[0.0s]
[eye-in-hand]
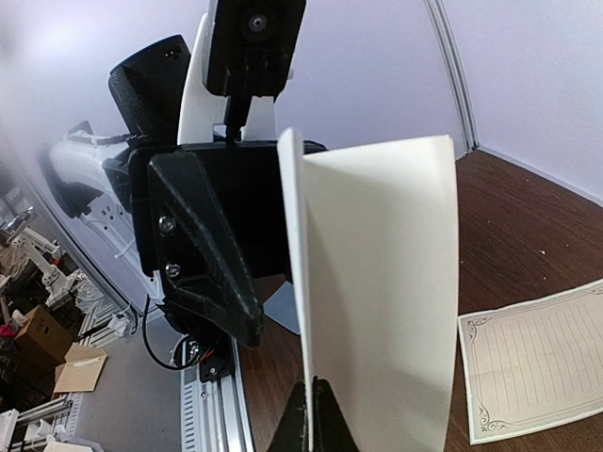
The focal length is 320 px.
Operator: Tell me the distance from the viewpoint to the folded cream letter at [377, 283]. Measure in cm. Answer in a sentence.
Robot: The camera is separated from the folded cream letter at [377, 283] by 9.7 centimetres.
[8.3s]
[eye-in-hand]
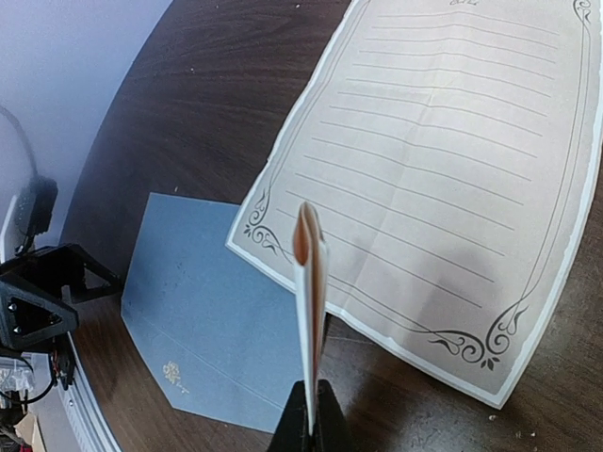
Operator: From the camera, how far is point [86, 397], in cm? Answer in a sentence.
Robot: By my estimate, point [86, 397] is 31.1 centimetres from the camera.
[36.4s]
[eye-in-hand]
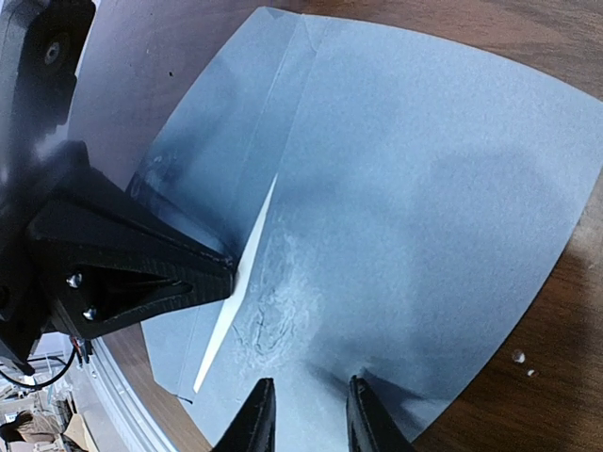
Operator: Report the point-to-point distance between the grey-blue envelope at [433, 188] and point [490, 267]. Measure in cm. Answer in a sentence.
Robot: The distance of the grey-blue envelope at [433, 188] from point [490, 267] is about 2.5 centimetres.
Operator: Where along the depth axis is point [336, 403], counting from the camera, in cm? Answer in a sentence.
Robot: The camera's distance to point [336, 403] comes out to 9.8 centimetres.
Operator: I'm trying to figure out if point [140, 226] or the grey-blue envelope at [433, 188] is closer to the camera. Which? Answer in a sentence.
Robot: Of point [140, 226] and the grey-blue envelope at [433, 188], nearest the camera position is the grey-blue envelope at [433, 188].
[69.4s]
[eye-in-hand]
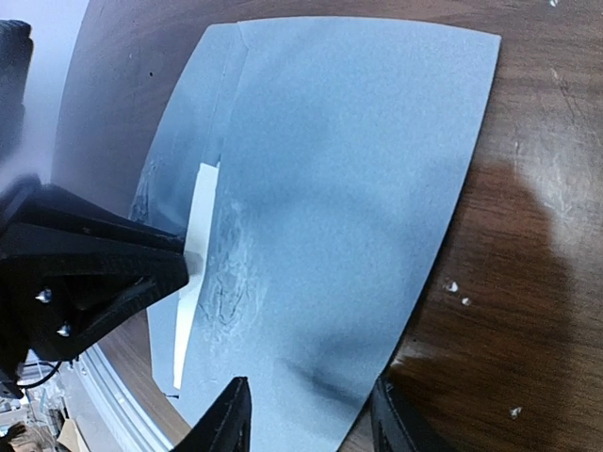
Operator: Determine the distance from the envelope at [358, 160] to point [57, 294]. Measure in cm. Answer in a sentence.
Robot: As the crow flies, the envelope at [358, 160] to point [57, 294] is 12.5 centimetres.
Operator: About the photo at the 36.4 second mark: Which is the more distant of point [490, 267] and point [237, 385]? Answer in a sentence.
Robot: Between point [490, 267] and point [237, 385], the greater distance from the camera belongs to point [237, 385].
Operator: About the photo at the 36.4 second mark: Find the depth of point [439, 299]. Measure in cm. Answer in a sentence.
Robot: The range from the camera to point [439, 299] is 7.8 centimetres.
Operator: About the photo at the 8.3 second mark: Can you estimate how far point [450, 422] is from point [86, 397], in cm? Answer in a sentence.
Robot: A straight line from point [86, 397] to point [450, 422] would be 43.1 centimetres long.
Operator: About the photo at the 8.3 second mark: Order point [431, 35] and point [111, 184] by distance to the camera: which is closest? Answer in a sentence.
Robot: Weighing point [431, 35] against point [111, 184] for camera distance, the nearer is point [431, 35].
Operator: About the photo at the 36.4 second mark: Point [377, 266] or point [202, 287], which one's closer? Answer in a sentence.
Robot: Comparing how far point [202, 287] and point [377, 266] are from the camera, the nearer is point [377, 266].
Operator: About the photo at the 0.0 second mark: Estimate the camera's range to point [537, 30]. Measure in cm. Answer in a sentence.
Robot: Seen from the camera, point [537, 30] lies at a depth of 39.5 centimetres.
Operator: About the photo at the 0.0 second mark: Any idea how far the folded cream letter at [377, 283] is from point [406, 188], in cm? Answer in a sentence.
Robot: The distance from the folded cream letter at [377, 283] to point [406, 188] is 3.1 centimetres.
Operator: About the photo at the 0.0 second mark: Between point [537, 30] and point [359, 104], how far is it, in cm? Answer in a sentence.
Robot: Point [359, 104] and point [537, 30] are 41.3 centimetres apart.
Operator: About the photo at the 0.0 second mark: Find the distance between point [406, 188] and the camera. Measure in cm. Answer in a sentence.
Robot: Point [406, 188] has a depth from the camera of 9.1 centimetres.
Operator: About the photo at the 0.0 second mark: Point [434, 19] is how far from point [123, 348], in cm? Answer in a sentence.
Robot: Point [123, 348] and point [434, 19] are 109.8 centimetres apart.
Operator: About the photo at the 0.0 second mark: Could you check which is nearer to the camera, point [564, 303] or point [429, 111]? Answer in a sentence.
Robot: Comparing point [564, 303] and point [429, 111], the smaller distance from the camera belongs to point [564, 303].
